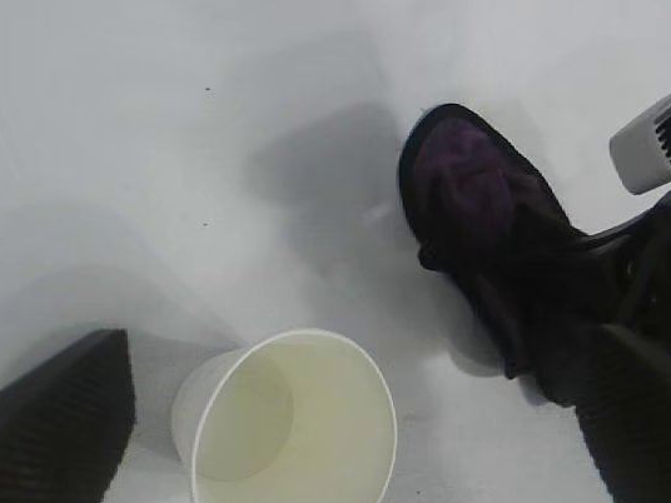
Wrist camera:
Q: How far does pixel (3, 461) lie from the point of view of this shot?
A: 8.5 cm
Q: Who's farther from the camera here, pixel (76, 388) or pixel (185, 123)?
A: pixel (185, 123)
Q: Quick one: pixel (540, 155) nearer the lens than pixel (338, 439)?
A: no
Q: What's the as-the-crow-flies distance from pixel (338, 439) to pixel (423, 163)?
A: 14.4 cm
Q: Range to pixel (423, 163)?
A: 32.6 cm
